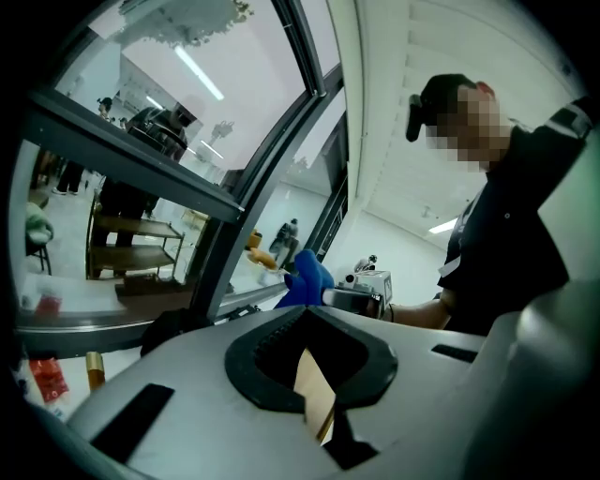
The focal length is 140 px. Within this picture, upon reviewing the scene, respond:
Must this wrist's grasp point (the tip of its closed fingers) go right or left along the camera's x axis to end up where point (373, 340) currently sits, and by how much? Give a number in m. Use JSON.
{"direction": "right", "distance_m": 0.025}

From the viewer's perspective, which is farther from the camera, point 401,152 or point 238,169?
point 401,152

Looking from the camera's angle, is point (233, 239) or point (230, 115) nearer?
point (230, 115)

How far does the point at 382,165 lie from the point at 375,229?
1.888 m

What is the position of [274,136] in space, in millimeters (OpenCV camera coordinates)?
(-135, -477, 572)

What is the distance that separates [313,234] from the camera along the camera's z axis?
88.38 inches

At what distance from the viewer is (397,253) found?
3.457m

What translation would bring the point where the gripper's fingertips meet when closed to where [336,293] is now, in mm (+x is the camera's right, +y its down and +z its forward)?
(39, 27, 85)

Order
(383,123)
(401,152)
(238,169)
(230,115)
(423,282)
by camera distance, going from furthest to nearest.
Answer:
(423,282)
(401,152)
(383,123)
(238,169)
(230,115)

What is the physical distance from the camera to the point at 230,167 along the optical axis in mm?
508

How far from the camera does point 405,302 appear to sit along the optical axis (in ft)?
10.626

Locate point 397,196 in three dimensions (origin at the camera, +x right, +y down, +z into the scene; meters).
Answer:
(2.032, -0.914, 2.691)

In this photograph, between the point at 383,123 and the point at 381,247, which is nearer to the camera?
the point at 383,123

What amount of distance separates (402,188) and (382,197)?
0.652 meters

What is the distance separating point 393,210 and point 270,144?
365.7cm

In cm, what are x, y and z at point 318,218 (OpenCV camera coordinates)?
(24.3, -31.7, 227.3)

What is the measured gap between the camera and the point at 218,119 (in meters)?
0.346

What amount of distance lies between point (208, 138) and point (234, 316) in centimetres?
95.7

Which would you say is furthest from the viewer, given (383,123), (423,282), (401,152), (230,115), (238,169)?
(423,282)

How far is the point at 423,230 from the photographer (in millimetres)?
3151

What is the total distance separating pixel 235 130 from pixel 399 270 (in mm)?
4318

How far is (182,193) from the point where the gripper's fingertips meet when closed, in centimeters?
48.0

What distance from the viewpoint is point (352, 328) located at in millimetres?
69

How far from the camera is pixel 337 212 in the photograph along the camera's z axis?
2.261 metres

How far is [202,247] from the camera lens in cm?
63.6

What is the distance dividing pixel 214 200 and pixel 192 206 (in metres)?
0.082

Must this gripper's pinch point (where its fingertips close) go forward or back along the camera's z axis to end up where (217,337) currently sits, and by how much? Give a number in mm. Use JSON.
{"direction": "back", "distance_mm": 56}
